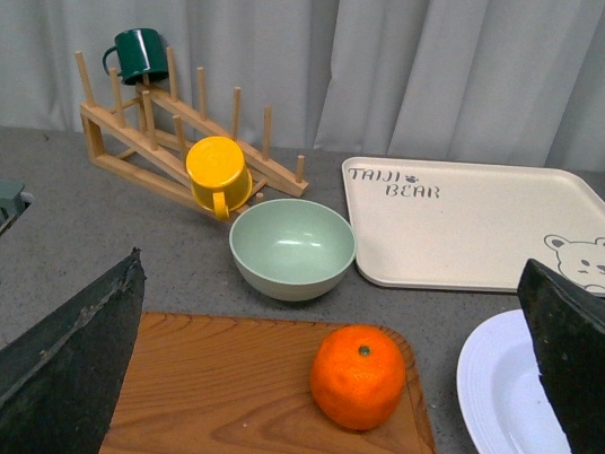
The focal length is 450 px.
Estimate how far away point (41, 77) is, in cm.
72.9
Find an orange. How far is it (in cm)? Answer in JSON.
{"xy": [357, 375], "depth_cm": 32.8}
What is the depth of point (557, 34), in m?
0.637
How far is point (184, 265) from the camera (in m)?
0.513
